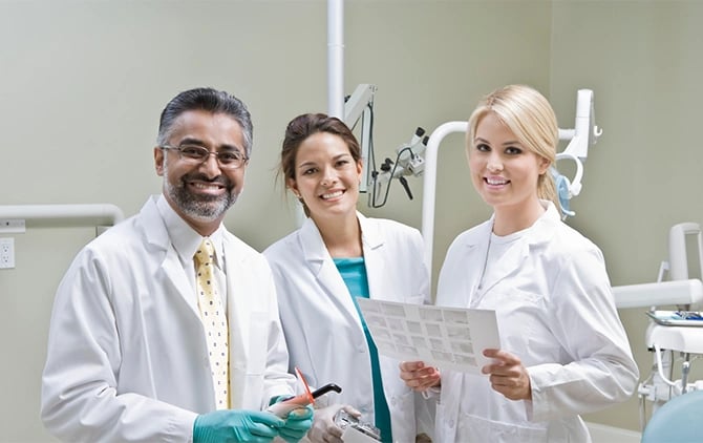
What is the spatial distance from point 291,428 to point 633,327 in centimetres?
246

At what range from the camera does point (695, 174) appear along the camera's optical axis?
137 inches

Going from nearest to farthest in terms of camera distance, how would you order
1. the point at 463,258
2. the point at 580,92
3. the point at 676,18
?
the point at 463,258, the point at 580,92, the point at 676,18

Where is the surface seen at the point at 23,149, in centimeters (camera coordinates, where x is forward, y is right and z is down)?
(268, -103, -23)

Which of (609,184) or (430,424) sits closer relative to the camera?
(430,424)

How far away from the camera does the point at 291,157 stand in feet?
6.62

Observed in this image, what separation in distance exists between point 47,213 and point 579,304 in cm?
174

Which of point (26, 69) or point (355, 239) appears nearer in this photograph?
point (355, 239)

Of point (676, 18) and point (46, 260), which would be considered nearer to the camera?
point (46, 260)

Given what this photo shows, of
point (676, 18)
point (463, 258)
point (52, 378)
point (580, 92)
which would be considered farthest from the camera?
point (676, 18)

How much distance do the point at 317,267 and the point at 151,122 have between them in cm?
115

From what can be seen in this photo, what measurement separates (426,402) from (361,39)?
1.82m

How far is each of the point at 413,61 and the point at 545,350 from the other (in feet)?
7.02

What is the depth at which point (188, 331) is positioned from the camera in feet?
5.24

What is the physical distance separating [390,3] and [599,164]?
1.18 meters

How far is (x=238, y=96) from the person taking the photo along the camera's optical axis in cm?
310

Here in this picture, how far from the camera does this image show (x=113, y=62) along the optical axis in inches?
111

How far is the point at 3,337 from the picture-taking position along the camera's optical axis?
105 inches

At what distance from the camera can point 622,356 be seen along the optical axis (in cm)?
163

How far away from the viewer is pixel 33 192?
2701mm

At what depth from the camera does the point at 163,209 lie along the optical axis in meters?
1.66

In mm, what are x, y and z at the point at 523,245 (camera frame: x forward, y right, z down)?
(1754, 352, 48)

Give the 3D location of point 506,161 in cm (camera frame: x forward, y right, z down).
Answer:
(174, 32, -12)
